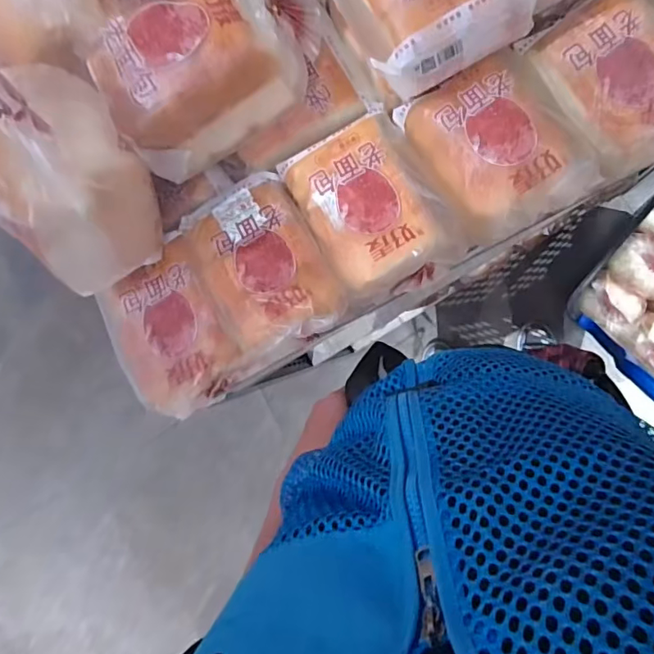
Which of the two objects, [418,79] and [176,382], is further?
[176,382]

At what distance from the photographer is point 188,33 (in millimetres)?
455

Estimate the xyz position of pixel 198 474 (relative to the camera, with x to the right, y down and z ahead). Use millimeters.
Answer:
(-381, 439, 1702)

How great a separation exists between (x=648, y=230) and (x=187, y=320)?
100.6 cm

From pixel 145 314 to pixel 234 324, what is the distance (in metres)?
0.109

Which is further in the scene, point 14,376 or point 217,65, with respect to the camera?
point 14,376

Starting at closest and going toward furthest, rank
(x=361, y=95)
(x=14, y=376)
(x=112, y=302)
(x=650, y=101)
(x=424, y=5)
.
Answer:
(x=424, y=5) → (x=650, y=101) → (x=361, y=95) → (x=112, y=302) → (x=14, y=376)

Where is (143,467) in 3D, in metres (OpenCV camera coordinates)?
(-0.541, 0.409, 1.696)

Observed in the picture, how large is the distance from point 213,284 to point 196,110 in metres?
0.190

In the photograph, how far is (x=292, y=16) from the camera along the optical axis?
1.649 ft

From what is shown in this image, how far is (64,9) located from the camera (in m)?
0.462

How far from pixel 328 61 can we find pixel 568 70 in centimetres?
26.5

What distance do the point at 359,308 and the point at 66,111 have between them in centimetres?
33.8

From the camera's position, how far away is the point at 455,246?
1.708 ft

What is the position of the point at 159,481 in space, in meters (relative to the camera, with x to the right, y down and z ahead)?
(-0.493, 0.451, 1.694)

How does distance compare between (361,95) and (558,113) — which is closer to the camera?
(558,113)

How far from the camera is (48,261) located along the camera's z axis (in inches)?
20.20

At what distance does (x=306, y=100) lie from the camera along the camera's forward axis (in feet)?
1.774

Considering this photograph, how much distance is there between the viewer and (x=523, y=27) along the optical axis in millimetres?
435

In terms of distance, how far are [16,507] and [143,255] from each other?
1.534 m

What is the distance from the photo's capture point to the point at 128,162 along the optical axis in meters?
0.453

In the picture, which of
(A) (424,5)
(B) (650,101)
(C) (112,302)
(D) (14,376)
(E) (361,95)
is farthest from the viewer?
(D) (14,376)

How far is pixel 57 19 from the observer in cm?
46.2
